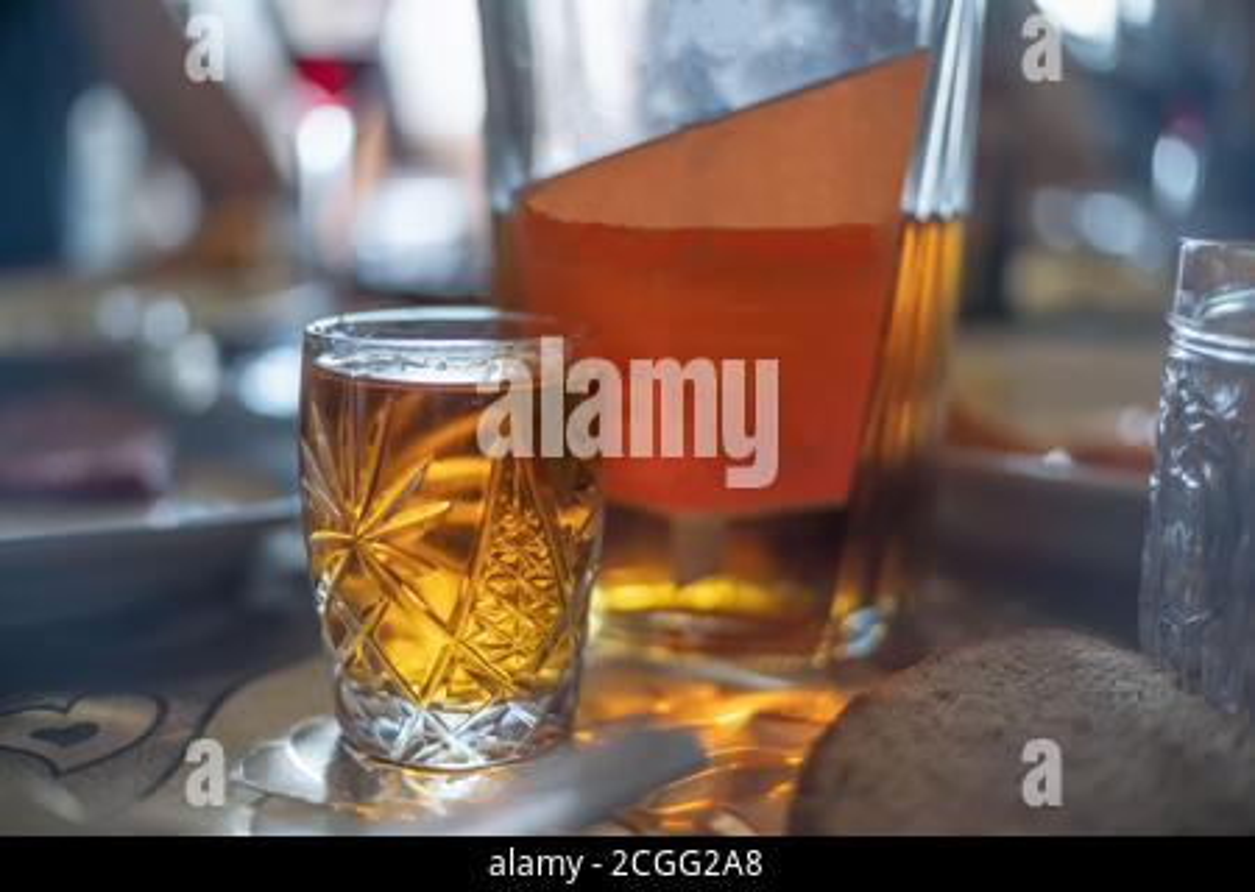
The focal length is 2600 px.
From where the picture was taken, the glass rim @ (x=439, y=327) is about 16in away.
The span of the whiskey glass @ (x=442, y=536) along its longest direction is 3in.
